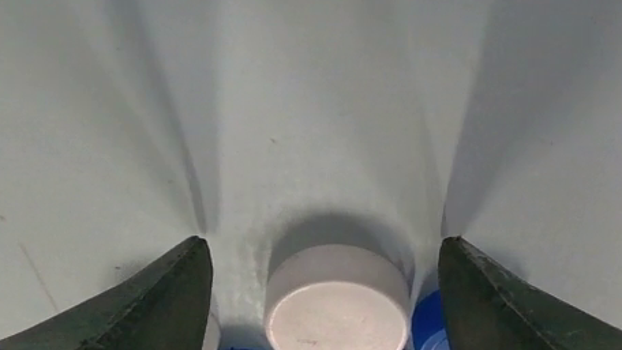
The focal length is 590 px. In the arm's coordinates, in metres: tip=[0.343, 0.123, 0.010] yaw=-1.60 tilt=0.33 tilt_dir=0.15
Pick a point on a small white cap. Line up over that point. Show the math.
Small white cap: pixel (338, 288)
Spot straight below the gripper: (324, 237)
Gap right in the picture ~ 0.004 m
Gap up in the picture ~ -0.009 m
Picture right, in the arm's axes = (cos(yaw), sin(yaw)) = (cos(-1.60), sin(-1.60)) = (-0.029, -1.000)
Picture up, in the arm's axes = (-sin(yaw), cos(yaw)) = (1.000, -0.029)
Move = gap right * picture right + gap up * picture up = 0.004 * (-0.029, -1.000) + (-0.009) * (1.000, -0.029) = (-0.009, -0.004) m
Goal = tip + move = (0.343, 0.123) + (-0.009, -0.004) = (0.334, 0.119) m
Length of the move = sqrt((-0.009)**2 + (-0.004)**2) = 0.010 m
Lined up before moving (within 0.02 m)? 0.010 < 0.02, so yes
